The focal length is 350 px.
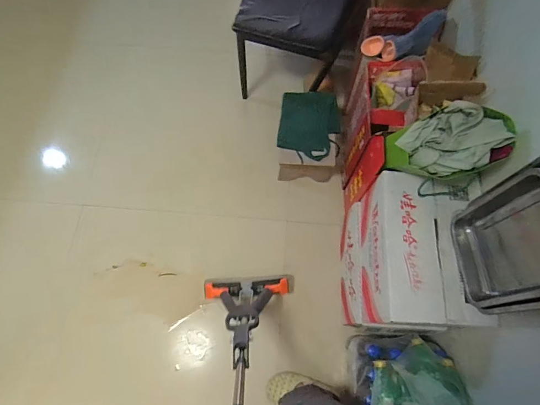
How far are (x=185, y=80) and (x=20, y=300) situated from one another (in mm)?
1108

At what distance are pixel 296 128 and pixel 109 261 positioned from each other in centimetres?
82.4

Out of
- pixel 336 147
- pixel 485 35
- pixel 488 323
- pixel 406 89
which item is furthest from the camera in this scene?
pixel 336 147

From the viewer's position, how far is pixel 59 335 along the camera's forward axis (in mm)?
1223

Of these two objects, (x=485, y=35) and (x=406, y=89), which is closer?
(x=485, y=35)

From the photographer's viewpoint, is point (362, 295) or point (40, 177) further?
point (40, 177)

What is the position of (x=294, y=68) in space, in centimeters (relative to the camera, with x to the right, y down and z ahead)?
(10.4, -55.3, 142.4)

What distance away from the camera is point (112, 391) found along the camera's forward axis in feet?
3.833

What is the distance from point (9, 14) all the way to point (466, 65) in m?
1.840

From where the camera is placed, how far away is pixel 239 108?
148.5 cm

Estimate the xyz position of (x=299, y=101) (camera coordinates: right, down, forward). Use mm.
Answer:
(106, -353, 1215)

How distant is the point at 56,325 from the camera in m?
1.236

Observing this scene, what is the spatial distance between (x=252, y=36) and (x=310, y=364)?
42.16 inches

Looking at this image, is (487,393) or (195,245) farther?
(195,245)

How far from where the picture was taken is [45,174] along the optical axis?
1.406 m

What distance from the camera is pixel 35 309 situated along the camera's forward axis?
4.118ft

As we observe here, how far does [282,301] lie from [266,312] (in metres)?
0.067

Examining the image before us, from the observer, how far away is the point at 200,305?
4.033 ft

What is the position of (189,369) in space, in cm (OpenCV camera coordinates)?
(-26.8, 56.0, 118.3)

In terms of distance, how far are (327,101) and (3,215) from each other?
1.289 metres

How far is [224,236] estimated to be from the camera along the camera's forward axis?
1.300 meters

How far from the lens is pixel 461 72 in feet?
3.072

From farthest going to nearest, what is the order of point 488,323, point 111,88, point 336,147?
point 111,88 > point 336,147 > point 488,323
